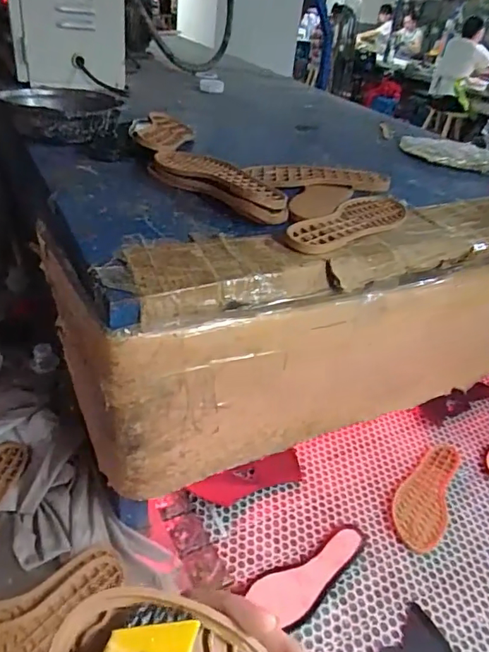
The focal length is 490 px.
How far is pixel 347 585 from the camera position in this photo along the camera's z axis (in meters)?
0.71

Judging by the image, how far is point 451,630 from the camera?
26.69 inches

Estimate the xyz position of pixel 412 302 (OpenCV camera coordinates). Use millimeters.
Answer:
(234, -33, 689)

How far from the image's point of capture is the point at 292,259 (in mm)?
587

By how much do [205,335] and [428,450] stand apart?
59.1 cm

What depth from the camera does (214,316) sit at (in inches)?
21.55

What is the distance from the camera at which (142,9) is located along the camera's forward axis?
1.49 meters

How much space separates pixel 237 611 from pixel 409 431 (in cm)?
80.9

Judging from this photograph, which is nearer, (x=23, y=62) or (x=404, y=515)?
(x=404, y=515)

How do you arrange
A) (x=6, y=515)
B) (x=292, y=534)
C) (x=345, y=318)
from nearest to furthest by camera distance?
1. (x=345, y=318)
2. (x=6, y=515)
3. (x=292, y=534)

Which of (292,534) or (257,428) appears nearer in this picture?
(257,428)

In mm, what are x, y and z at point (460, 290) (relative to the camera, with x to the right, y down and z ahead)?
(329, -53, 751)

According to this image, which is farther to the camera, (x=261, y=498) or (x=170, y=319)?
(x=261, y=498)

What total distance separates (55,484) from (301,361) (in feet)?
1.34

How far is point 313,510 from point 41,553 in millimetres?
413

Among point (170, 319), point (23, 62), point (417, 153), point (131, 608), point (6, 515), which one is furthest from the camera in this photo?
point (23, 62)

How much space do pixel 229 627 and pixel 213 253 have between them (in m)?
0.42

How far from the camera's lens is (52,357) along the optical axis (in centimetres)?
96.6

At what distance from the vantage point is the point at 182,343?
54.0cm

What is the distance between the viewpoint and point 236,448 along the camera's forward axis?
675 millimetres

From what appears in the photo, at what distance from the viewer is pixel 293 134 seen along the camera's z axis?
3.638 feet

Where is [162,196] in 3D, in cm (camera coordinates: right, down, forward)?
(-11.9, -18.8, 71.8)

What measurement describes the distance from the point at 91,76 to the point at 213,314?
3.157 feet
